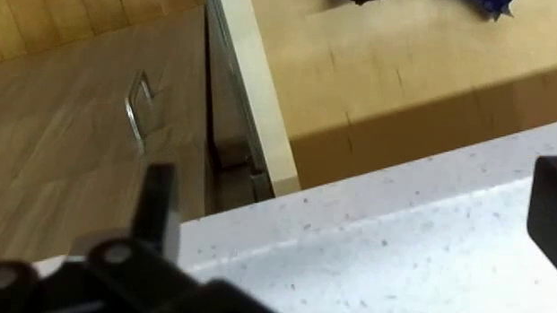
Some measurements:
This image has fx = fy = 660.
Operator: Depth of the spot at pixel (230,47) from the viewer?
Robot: Approximately 27.7 cm
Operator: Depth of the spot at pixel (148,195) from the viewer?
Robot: Approximately 13.7 cm
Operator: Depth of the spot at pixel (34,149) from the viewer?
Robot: Approximately 54.5 cm
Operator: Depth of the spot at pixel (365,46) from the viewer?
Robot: Approximately 37.3 cm
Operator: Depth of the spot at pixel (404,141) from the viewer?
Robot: Approximately 39.5 cm
